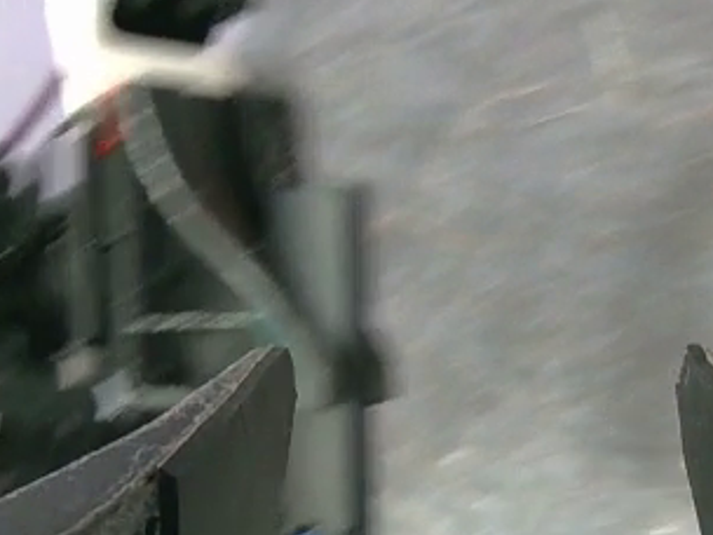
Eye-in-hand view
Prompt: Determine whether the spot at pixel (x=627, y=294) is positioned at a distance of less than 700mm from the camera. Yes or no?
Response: yes

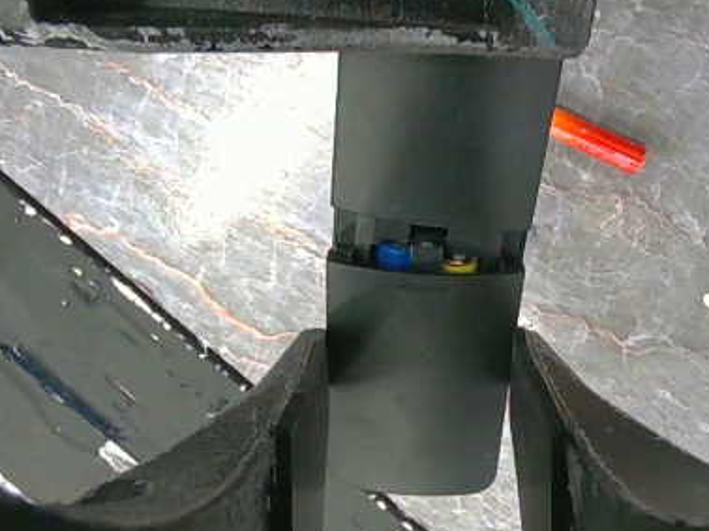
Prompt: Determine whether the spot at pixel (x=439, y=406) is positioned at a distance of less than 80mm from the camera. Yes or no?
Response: no

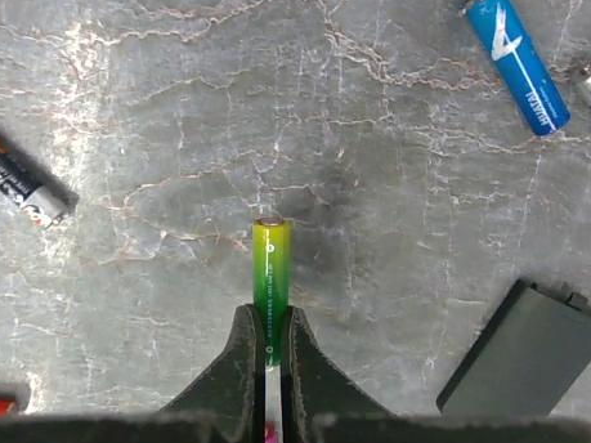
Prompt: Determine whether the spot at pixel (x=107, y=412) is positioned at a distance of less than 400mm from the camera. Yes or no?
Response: yes

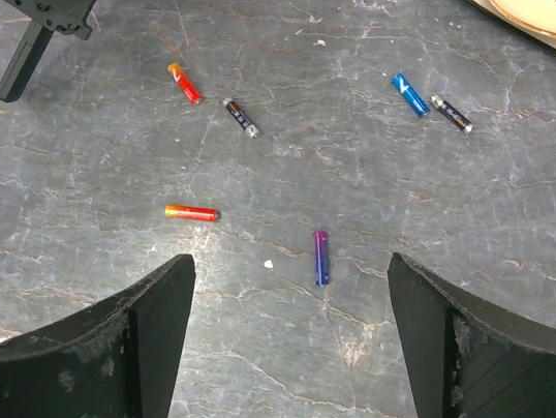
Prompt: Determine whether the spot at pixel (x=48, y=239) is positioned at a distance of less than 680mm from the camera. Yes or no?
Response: yes

